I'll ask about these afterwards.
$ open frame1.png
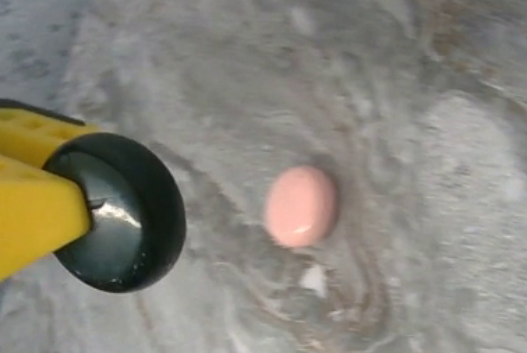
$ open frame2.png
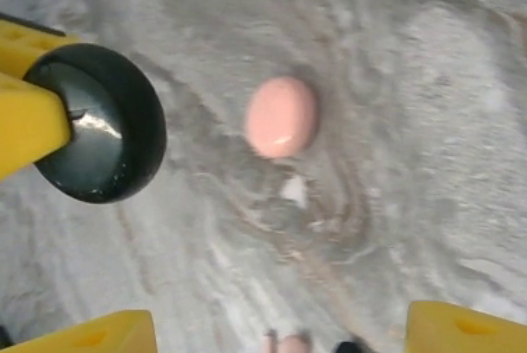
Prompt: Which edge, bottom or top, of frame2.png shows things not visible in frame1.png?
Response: Bottom.

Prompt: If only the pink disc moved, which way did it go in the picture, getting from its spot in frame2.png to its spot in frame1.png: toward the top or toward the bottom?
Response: Toward the bottom.

